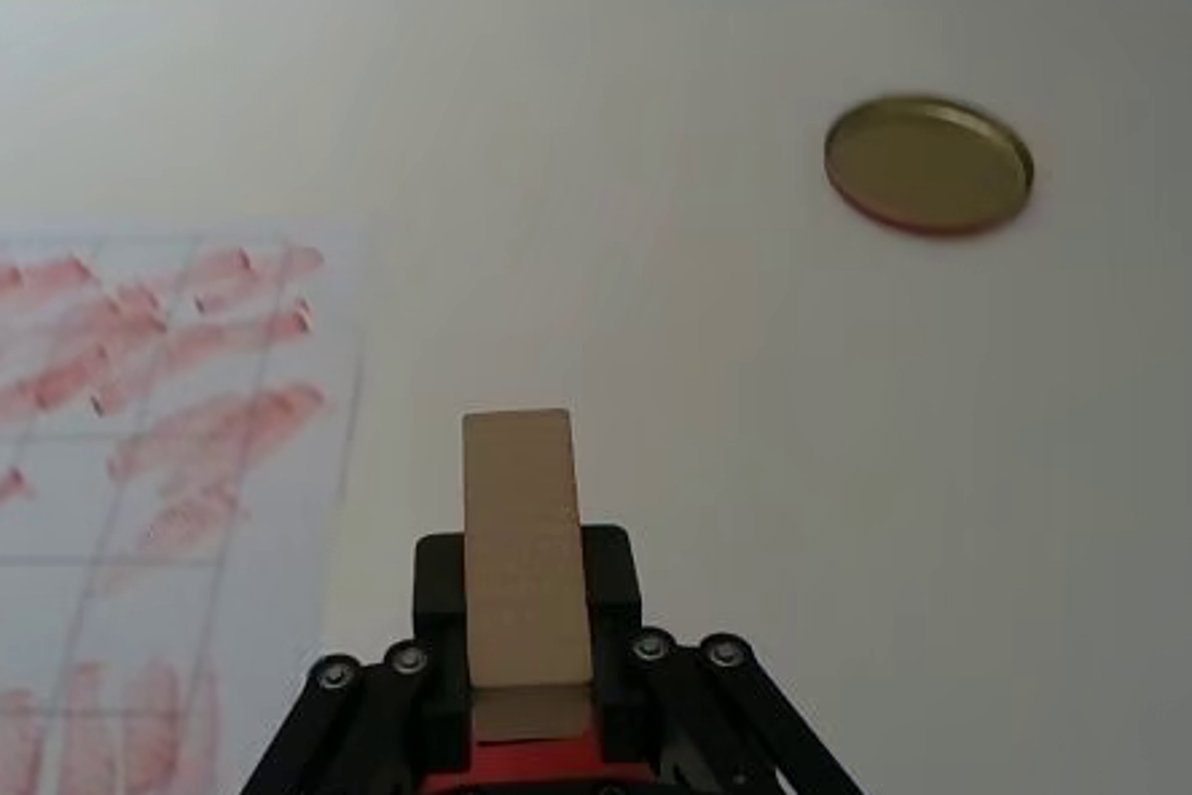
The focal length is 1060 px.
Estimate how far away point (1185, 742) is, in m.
0.232
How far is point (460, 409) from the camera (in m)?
0.303
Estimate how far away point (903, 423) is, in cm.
29.2
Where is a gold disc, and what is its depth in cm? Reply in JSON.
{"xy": [930, 167], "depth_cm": 35.2}
